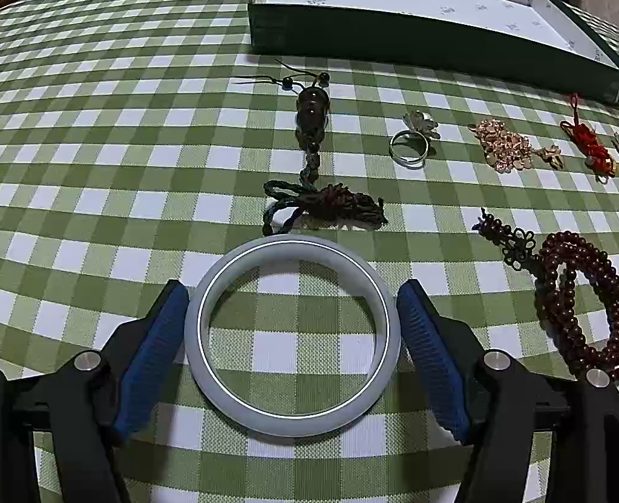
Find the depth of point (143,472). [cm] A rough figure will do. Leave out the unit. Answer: 10
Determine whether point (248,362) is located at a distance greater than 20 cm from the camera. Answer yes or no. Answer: No.
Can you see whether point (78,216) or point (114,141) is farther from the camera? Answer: point (114,141)
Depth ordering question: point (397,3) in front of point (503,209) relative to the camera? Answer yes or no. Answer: No.
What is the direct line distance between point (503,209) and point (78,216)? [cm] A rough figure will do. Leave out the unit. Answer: 19
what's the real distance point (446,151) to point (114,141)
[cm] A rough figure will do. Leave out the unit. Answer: 17
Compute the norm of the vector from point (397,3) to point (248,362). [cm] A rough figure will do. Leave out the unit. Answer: 31
